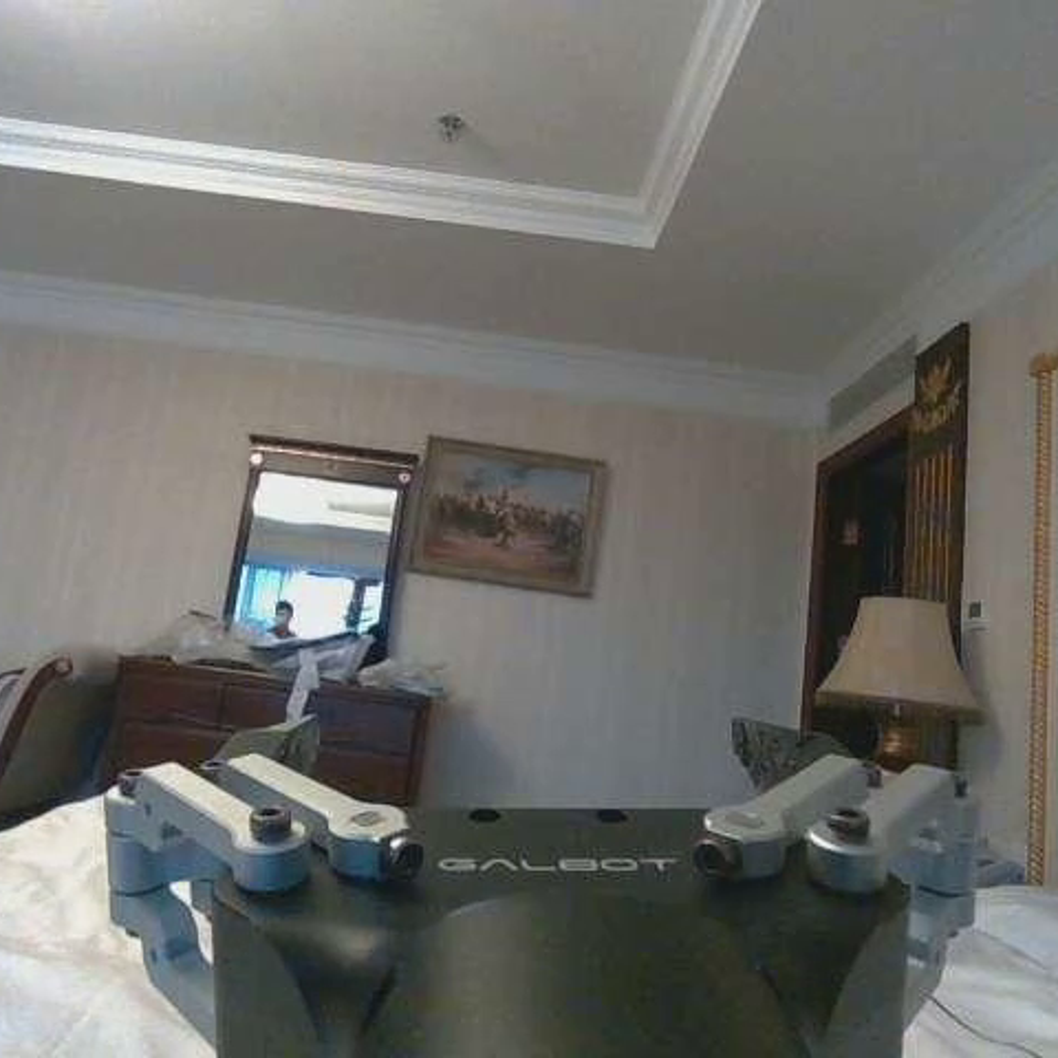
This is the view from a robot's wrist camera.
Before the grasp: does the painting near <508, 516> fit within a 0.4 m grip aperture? No.
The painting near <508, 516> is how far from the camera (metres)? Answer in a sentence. The painting near <508, 516> has a depth from the camera of 3.83 m.
